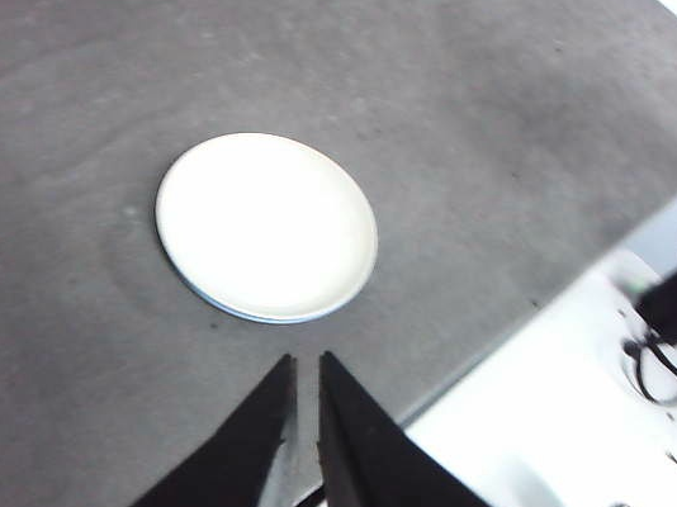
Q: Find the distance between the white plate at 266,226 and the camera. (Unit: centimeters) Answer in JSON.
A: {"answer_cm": 54.4}
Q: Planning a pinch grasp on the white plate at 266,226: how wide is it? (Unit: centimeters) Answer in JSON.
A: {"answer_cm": 21.0}
